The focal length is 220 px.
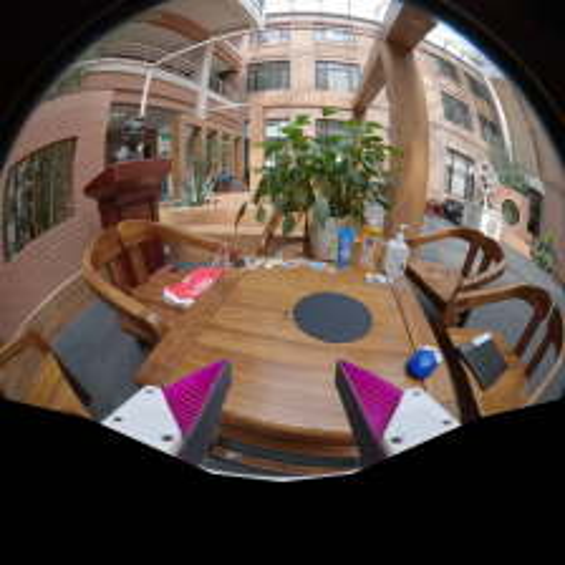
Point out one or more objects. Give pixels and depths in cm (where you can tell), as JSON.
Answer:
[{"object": "big potted plant", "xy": [321, 172], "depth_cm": 105.6}, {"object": "dark notebook", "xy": [480, 369]}, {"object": "mouse", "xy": [422, 364], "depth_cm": 36.4}]

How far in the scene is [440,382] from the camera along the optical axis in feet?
1.134

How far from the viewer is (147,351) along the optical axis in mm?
1110

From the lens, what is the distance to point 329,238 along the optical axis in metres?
1.197

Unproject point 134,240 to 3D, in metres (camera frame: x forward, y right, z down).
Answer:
(0.950, -0.773, -0.214)

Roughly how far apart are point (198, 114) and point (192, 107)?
0.340 metres

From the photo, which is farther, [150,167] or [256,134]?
[256,134]

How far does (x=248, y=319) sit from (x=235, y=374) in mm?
176

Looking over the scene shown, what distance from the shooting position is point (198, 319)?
0.542 meters

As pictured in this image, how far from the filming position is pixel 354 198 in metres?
1.130

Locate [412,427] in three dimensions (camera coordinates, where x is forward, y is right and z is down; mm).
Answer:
(65, 55, 62)

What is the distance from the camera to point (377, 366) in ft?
1.354

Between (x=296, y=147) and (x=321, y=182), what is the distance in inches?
9.50

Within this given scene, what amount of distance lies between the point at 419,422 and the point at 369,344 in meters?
0.439

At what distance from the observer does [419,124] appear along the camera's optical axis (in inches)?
46.35

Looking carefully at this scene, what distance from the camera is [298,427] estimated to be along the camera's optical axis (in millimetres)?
303

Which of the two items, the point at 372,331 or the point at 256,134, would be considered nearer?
the point at 372,331

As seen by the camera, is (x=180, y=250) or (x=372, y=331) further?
(x=180, y=250)
